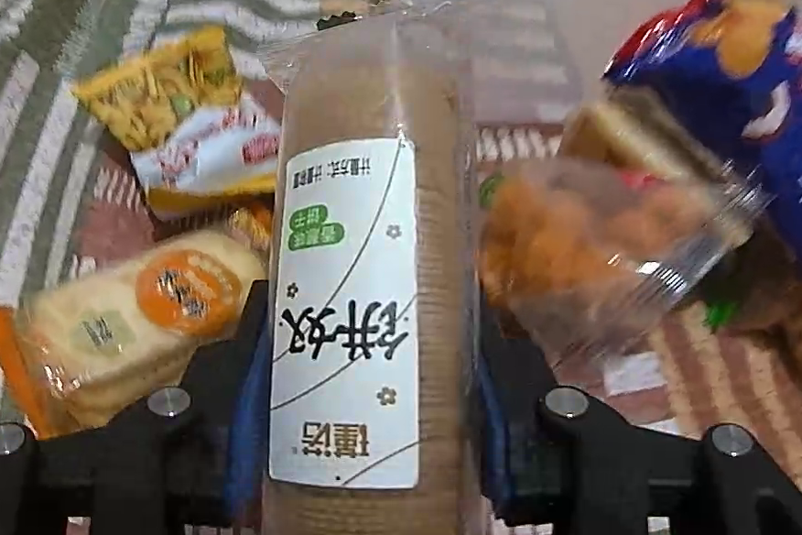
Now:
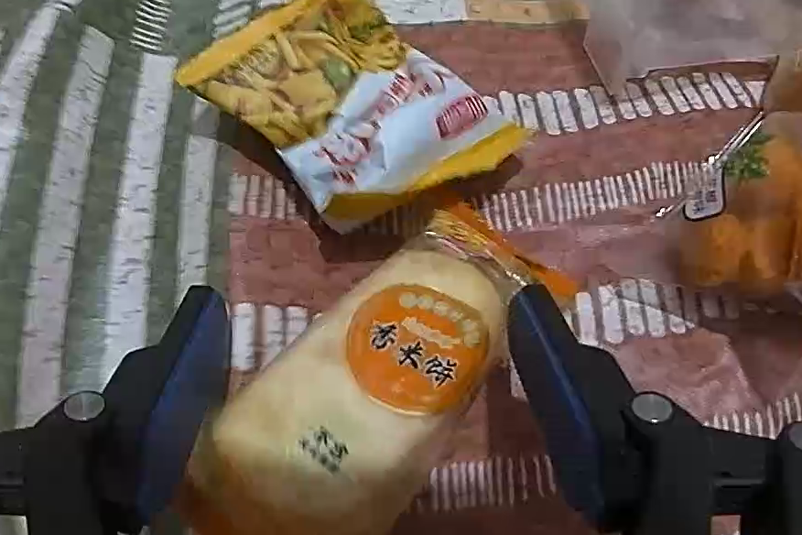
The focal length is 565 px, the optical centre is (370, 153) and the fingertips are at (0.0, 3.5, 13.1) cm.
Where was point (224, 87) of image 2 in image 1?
[102, 105]
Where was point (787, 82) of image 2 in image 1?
[568, 134]
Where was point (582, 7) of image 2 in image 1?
[411, 71]
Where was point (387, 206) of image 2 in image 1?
[200, 206]
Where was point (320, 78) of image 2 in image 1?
[168, 107]
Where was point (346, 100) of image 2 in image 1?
[183, 125]
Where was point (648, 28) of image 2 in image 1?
[469, 90]
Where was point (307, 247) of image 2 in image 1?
[142, 229]
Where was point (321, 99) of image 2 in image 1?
[164, 122]
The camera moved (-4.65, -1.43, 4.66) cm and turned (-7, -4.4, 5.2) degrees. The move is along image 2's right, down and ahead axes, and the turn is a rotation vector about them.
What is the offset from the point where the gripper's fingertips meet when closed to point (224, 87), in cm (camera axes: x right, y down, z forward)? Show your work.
Same point in image 1: (102, 105)
Lens distortion: too large to triangulate
Estimated depth: about 14.4 cm
Right of the camera = (x - centre x) * depth / focal length = (224 - 370) * 14.4 / 565 = -3.7 cm
Down from the camera = (y - centre y) * depth / focal length = (87 - 153) * 14.4 / 565 = -1.7 cm
Offset = (right, down, depth) - fingertips = (-3.7, -1.7, 14.4) - (0.0, 3.5, 13.1) = (-3.7, -5.2, 1.3) cm
If I closed now, would that point be between the fingertips? no
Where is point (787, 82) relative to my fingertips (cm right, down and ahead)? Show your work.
Same point in image 1: (568, 134)
Lens distortion: too large to triangulate
Estimated depth: about 14.0 cm
Right of the camera: about 13.0 cm
Down from the camera: about -2.2 cm
Offset = (right, down, depth) - fingertips = (13.0, -2.2, 14.0) - (0.0, 3.5, 13.1) = (13.0, -5.7, 0.9) cm
If I closed now, would that point be between the fingertips? no
